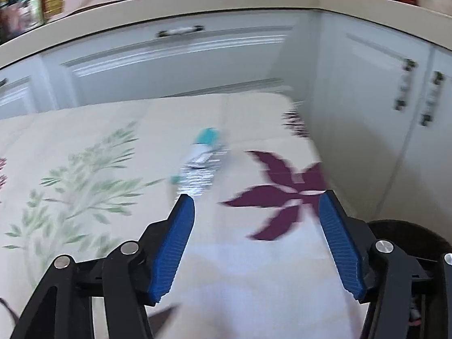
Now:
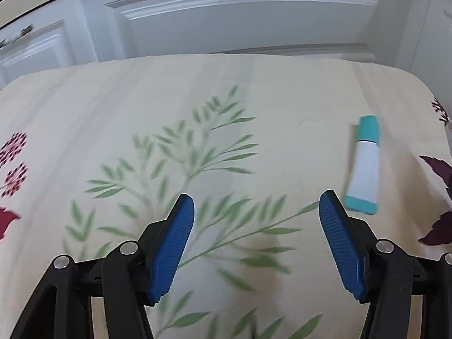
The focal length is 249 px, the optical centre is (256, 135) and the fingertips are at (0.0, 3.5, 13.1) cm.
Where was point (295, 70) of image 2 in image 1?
[177, 106]
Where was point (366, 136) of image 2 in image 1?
[200, 141]
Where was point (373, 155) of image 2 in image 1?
[201, 153]
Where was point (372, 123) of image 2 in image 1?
[208, 132]
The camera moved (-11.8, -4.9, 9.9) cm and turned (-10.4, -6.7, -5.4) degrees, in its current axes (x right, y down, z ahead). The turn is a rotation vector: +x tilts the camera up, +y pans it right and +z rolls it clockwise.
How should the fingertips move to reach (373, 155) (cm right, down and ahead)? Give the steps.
Same point in image 1: (201, 153)
Lens distortion: too large to triangulate
Depth ≈ 17.0 cm
Right of the camera ≈ 8.7 cm
Down from the camera ≈ 1.5 cm
Offset = (right, down, depth) − fingertips = (8.7, 1.5, 17.0) − (0.0, 3.5, 13.1) = (8.7, -2.0, 3.9) cm
If I closed now, would that point be between the fingertips? no
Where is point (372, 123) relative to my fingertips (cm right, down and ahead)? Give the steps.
Same point in image 1: (208, 132)
Lens distortion: too large to triangulate
Depth ≈ 19.3 cm
Right of the camera ≈ 9.8 cm
Down from the camera ≈ -1.1 cm
Offset = (right, down, depth) − fingertips = (9.8, -1.1, 19.3) − (0.0, 3.5, 13.1) = (9.8, -4.6, 6.2) cm
If I closed now, would that point be between the fingertips? no
